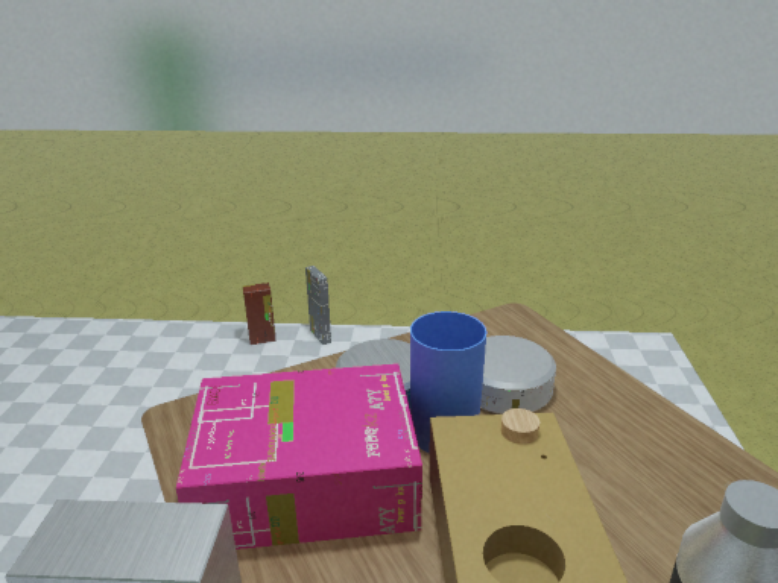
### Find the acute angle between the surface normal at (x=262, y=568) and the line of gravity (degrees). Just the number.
0

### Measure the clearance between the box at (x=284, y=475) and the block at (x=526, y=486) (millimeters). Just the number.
11

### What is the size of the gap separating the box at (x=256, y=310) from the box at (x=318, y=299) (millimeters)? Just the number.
38

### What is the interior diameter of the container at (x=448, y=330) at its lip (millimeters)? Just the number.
56

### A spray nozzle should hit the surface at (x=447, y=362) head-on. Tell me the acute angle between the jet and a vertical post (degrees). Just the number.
90

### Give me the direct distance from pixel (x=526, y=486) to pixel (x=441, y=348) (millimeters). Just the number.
151

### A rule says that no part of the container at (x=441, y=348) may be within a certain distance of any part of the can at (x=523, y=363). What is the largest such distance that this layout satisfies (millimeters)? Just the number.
16

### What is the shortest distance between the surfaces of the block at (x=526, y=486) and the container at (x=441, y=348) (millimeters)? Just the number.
15

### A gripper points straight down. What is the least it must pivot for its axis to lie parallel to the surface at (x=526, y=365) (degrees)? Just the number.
90

